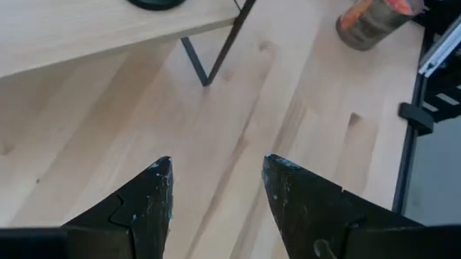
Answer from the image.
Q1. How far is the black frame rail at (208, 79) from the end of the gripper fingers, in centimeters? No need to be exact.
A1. 28 cm away.

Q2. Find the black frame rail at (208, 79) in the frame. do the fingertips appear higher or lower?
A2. In the frame, the fingertips appear lower than the black frame rail at (208, 79).

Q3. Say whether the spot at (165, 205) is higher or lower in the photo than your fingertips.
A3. The spot at (165, 205) is lower in the photo.

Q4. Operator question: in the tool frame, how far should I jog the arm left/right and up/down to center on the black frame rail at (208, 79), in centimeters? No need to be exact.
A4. You'd move 1 cm to the right and 3 cm down.

